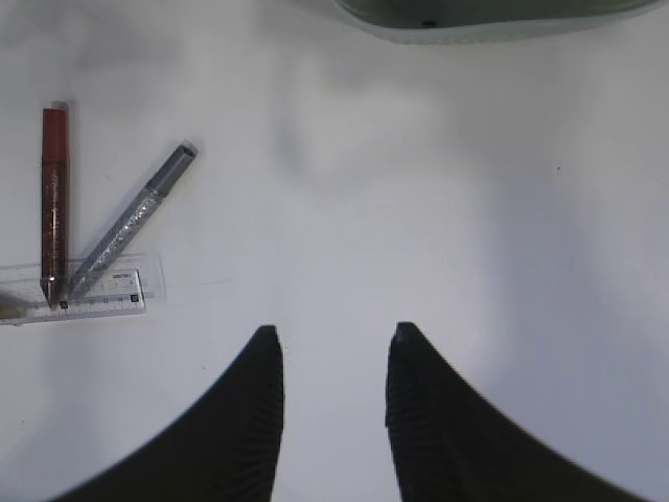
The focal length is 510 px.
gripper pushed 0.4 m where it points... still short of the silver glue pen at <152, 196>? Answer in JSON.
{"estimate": false}
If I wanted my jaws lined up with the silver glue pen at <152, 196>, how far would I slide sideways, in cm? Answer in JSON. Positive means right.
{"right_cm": -10.6}
